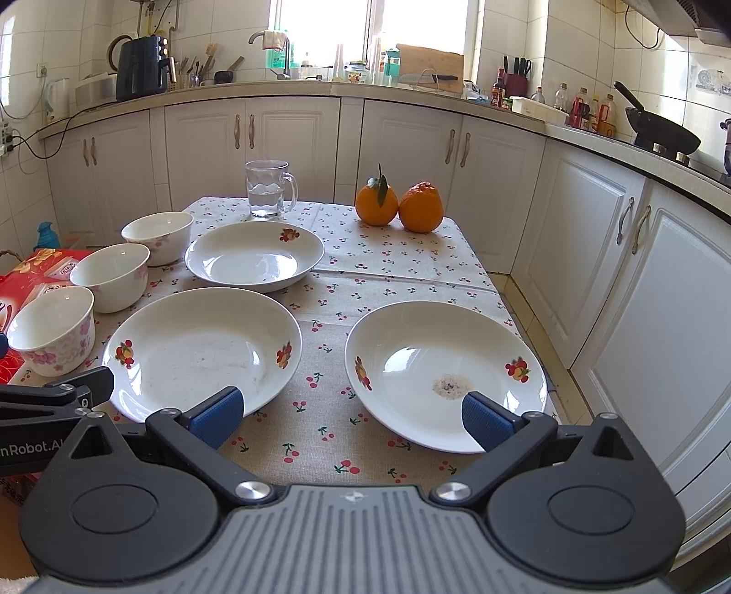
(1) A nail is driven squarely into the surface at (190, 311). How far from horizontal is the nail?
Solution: 52°
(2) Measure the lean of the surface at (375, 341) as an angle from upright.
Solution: 50°
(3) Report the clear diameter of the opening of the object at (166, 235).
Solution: 102 millimeters
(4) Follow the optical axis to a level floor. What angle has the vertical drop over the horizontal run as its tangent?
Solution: 32°
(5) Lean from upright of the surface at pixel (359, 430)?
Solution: 90°
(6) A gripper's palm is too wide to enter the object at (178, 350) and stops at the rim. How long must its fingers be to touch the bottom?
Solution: 26 millimeters
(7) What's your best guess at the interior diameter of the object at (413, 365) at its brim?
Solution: 163 millimeters
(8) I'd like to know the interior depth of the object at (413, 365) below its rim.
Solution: 25 millimeters
